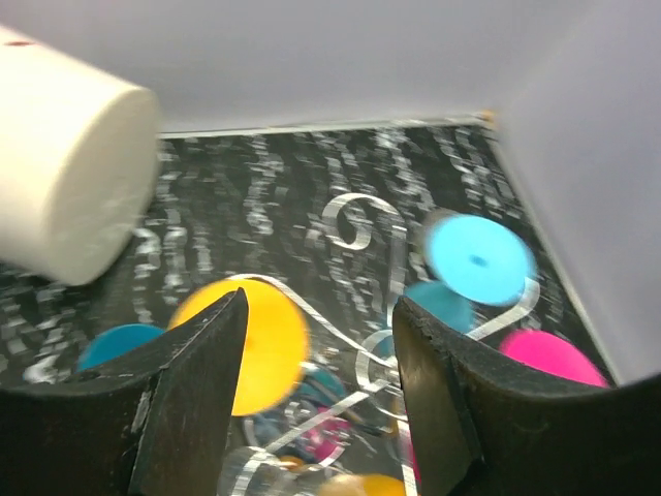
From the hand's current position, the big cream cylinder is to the left.
